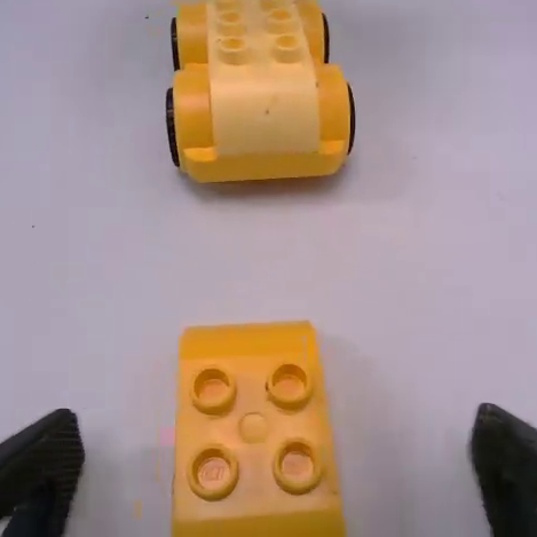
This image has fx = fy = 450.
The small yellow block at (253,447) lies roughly 1.0 centimetres from the fingertips.
